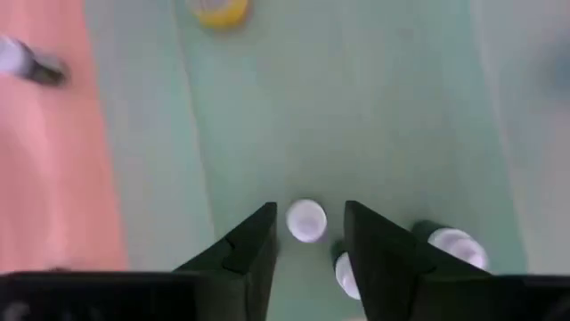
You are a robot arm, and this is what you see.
jaw tip to the upright white-capped bottle seen at (x=307, y=219) distance (cm): 2.9
